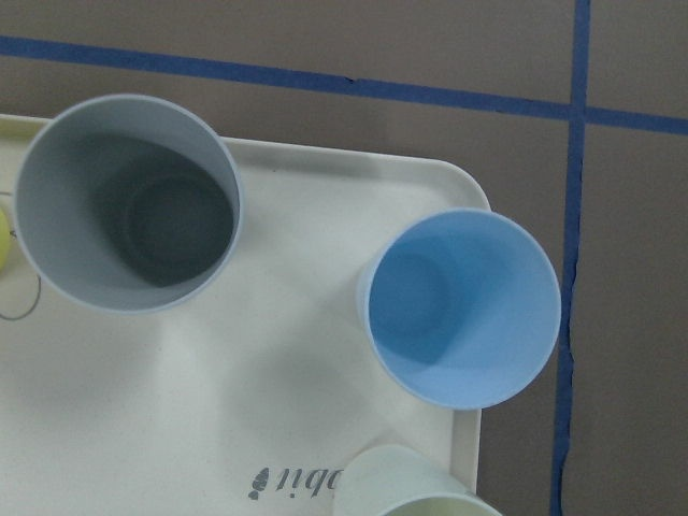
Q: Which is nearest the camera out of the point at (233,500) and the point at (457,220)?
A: The point at (457,220)
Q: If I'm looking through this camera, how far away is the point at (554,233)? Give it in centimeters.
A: 28.6 centimetres
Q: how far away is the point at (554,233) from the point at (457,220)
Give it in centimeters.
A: 11.4 centimetres
